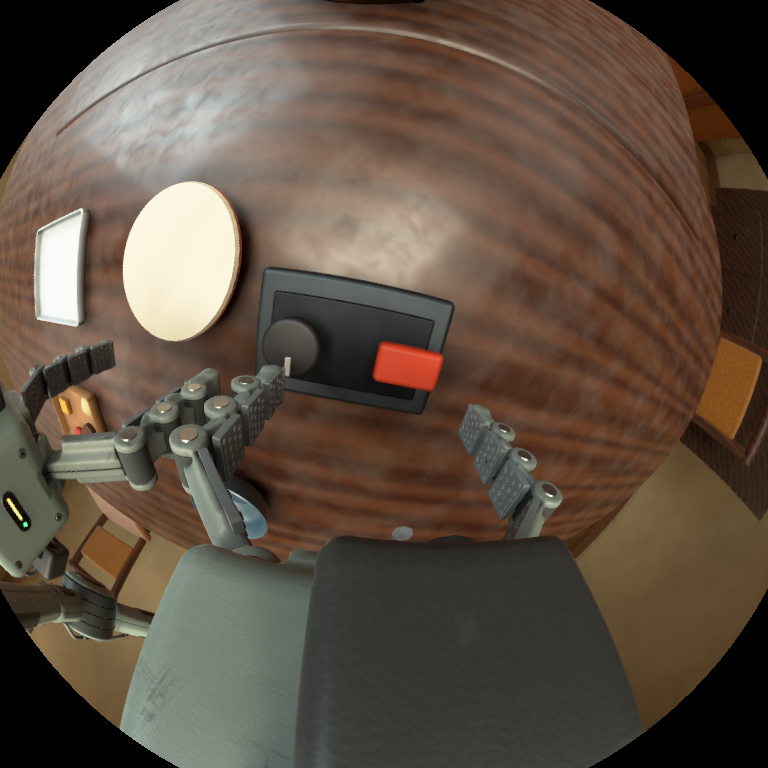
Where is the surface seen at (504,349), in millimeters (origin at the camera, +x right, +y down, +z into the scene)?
(116, -33, 233)

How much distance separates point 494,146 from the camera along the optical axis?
15.2 centimetres

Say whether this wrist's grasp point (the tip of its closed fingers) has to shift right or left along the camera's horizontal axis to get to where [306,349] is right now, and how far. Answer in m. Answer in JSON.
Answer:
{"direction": "left", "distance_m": 0.045}

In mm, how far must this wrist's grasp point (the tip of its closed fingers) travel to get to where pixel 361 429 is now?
119

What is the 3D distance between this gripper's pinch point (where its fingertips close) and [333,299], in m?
0.083

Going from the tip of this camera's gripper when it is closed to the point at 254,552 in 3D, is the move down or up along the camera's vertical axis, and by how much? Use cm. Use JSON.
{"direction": "down", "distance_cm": 2.5}

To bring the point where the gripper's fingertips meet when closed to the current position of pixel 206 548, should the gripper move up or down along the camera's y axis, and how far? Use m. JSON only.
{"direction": "down", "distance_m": 0.016}

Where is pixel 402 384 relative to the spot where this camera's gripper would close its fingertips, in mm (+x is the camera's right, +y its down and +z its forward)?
(17, -12, 31)

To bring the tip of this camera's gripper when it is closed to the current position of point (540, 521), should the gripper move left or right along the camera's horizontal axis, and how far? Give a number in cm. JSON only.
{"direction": "right", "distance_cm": 6.4}

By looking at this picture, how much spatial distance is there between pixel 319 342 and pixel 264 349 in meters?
0.038

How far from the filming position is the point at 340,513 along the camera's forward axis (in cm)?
31.8

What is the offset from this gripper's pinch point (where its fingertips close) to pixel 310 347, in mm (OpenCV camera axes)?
(-42, -36, 12)

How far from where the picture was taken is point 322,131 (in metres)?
0.144

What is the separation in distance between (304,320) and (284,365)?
0.106 ft

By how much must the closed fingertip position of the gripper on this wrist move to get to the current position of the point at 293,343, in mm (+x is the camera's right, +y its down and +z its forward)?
(-53, -38, 10)

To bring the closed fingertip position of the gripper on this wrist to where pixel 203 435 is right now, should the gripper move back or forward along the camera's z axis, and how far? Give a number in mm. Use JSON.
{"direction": "back", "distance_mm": 76}

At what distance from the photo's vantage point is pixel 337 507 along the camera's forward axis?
1.024ft

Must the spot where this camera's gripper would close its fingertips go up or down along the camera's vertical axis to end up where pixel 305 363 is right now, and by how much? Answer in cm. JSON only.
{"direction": "up", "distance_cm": 2.6}

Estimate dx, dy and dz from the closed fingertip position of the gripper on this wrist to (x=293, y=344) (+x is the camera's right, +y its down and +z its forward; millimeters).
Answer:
(-54, -38, 10)

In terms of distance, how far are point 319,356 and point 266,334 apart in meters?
0.038
